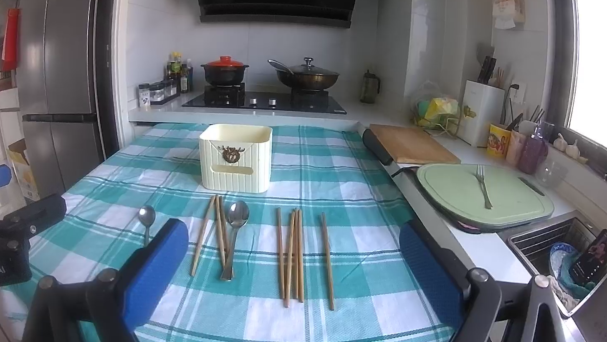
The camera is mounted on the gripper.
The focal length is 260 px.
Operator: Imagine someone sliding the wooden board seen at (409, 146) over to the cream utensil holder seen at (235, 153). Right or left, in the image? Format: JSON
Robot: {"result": "left"}
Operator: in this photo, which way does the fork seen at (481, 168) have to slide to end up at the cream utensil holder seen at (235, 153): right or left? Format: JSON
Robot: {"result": "left"}
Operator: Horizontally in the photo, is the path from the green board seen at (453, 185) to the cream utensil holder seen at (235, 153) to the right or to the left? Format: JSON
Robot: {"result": "left"}
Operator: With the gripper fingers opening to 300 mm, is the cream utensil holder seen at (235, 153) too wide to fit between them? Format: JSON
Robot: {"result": false}
